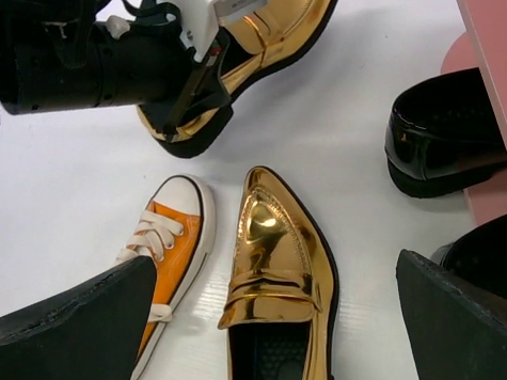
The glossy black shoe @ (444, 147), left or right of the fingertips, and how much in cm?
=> To be in line with the glossy black shoe @ (444, 147), the fingertips should slide 13.2 centimeters to the right.
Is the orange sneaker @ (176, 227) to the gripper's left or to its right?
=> Relative to my fingers, the orange sneaker @ (176, 227) is on my left.
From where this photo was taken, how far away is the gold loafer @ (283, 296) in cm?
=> By my estimate, the gold loafer @ (283, 296) is 36.0 centimeters from the camera.
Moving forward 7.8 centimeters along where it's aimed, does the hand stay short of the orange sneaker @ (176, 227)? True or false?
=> true
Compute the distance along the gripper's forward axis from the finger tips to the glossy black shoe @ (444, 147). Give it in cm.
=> Measured along the approach axis, the fingertips are short of the glossy black shoe @ (444, 147) by 17.6 centimeters.
